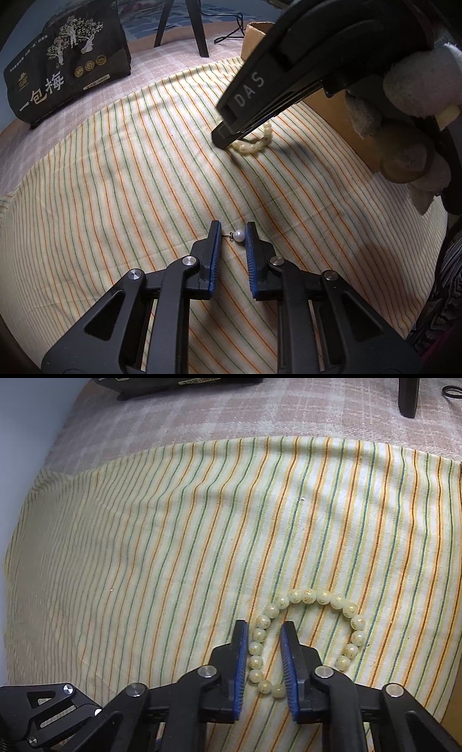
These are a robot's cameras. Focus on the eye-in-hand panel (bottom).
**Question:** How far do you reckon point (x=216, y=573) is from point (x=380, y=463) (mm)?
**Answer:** roughly 116 mm

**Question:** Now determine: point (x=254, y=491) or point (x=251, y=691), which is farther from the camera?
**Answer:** My answer is point (x=254, y=491).

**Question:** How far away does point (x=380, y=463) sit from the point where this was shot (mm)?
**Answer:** It's about 105 mm away.

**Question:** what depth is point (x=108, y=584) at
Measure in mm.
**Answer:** Close to 168 mm.

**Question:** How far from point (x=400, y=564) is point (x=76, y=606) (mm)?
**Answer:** I'd say 248 mm.

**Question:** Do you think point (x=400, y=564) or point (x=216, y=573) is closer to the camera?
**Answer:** I'd say point (x=400, y=564).

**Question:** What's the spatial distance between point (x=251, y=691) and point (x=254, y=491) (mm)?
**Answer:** Around 113 mm.

